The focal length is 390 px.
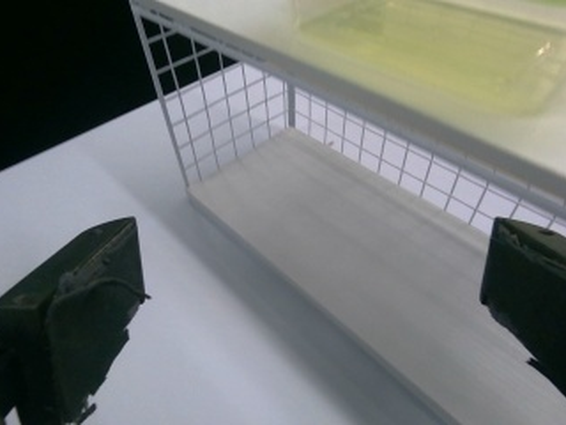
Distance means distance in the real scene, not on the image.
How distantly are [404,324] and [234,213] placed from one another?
0.589ft

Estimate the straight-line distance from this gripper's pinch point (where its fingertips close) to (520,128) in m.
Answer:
0.086

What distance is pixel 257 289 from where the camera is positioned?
1.077 ft

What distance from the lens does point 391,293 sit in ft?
0.993

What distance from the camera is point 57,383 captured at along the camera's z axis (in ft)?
0.201

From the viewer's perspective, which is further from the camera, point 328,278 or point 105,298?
point 328,278

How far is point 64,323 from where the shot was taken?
0.063 meters

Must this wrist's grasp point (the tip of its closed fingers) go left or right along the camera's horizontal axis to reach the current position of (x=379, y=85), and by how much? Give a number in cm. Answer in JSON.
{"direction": "right", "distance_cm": 3.2}

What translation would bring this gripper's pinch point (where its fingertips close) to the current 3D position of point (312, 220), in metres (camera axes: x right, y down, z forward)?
(0.019, 0.001, 0.246)

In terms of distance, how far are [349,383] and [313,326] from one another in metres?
0.049

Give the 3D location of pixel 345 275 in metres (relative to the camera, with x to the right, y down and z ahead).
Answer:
(0.051, 0.052, 0.316)

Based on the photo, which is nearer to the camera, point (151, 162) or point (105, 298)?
point (105, 298)

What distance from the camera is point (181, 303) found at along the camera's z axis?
0.323m

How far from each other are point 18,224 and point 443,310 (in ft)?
1.353

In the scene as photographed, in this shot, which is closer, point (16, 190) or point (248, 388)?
point (248, 388)

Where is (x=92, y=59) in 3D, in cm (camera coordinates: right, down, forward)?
(-27.8, -22.4, 55.6)

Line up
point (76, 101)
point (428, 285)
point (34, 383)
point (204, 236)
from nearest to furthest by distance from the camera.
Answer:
1. point (34, 383)
2. point (428, 285)
3. point (204, 236)
4. point (76, 101)

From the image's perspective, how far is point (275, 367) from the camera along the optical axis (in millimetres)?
283

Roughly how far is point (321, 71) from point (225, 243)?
0.226 m

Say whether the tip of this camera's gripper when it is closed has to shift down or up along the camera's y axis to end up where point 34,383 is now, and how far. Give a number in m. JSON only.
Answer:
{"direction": "down", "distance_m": 0.021}

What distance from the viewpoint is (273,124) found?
480mm

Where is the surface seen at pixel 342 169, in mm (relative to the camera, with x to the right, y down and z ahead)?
(62, -45, 404)

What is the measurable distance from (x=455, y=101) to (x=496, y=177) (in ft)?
0.108

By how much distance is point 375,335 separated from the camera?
280 mm

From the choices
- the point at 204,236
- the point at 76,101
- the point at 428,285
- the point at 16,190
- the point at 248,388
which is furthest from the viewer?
the point at 76,101

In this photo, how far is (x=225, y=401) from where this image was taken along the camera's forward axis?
0.269 metres
